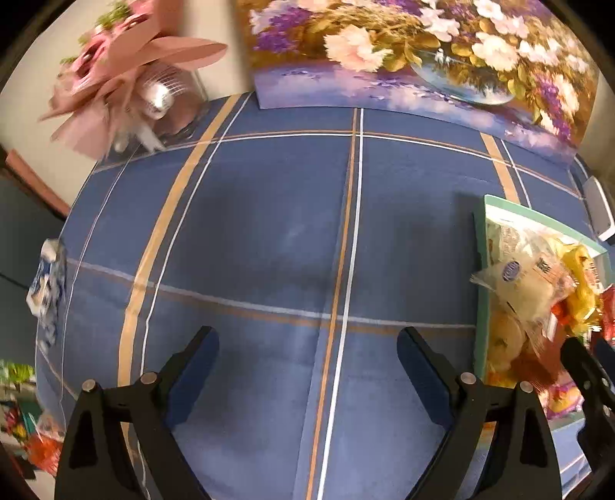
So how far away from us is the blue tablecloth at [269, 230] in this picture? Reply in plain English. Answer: Close to 229mm.
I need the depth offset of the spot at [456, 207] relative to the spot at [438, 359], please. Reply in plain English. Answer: Depth difference is 133mm.
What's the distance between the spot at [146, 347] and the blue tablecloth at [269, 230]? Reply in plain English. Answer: About 186mm, straight-line.
